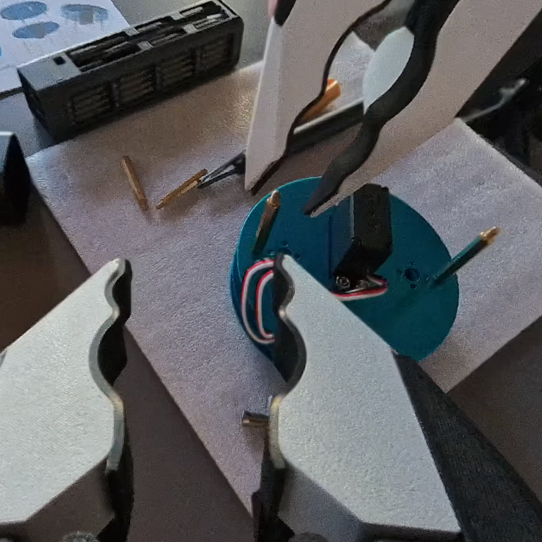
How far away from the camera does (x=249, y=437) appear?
0.231m

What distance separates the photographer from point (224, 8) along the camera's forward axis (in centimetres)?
35.8

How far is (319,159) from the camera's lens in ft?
1.131

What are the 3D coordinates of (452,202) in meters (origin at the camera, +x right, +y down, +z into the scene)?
(0.123, -0.046, 0.346)

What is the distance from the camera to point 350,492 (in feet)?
0.220

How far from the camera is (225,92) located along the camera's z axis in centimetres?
36.4

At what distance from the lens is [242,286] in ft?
0.742

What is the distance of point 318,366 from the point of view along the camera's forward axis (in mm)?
91

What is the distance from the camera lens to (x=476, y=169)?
1.209ft

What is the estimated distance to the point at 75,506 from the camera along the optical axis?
0.061 m
